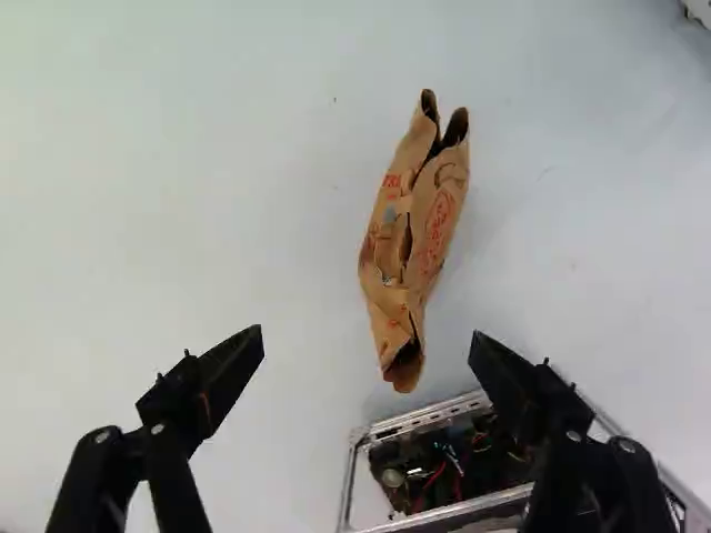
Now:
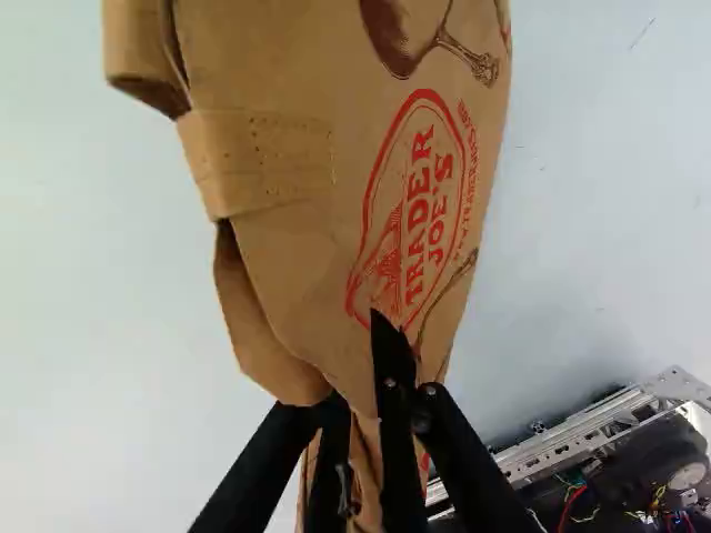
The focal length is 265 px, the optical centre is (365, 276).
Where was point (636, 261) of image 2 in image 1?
[535, 294]
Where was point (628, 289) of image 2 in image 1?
[530, 311]
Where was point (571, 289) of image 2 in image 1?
[496, 303]
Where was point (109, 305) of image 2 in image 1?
[221, 250]
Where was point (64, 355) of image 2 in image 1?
[175, 275]
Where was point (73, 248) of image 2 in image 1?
[216, 211]
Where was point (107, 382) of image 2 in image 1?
[194, 299]
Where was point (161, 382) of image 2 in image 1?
[231, 307]
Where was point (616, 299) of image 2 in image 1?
[522, 316]
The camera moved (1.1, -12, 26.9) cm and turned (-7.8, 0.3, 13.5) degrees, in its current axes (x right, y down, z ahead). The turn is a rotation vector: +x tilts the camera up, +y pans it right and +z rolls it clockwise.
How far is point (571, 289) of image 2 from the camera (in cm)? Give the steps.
Same point in image 1: (496, 303)
Lens distortion: small
With the camera's turn undone = (496, 303) rotated by (7.8, -0.3, -13.5) degrees = (493, 236)
Shift in x = 493 - 571 = -78 px
Pixels from centre = 493 - 365 = 128 px
Depth = (focal length * move right - pixels from centre * move ahead) / shift = (265 * 1.1 - 128 * 26.9) / (-78) = (291.5 - 3443.2) / (-78) = -3151.7 / (-78) = 40.4 cm
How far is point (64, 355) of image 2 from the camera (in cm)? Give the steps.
Same point in image 1: (175, 275)
Lens distortion: too large to triangulate
Depth ~ 45.4 cm
